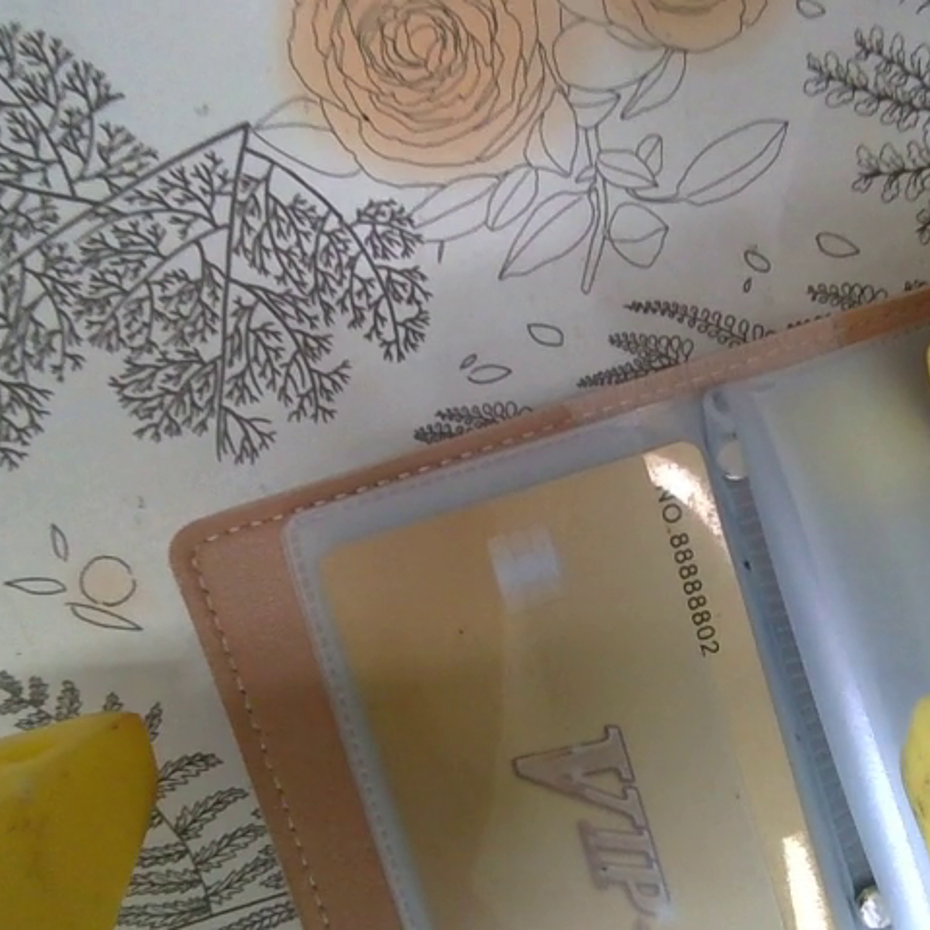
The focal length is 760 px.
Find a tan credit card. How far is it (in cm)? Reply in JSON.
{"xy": [572, 764], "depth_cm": 10.3}
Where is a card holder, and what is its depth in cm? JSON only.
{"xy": [248, 562], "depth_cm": 10.4}
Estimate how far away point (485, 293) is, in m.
0.111
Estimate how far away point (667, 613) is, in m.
0.105
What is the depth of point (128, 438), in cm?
10.6
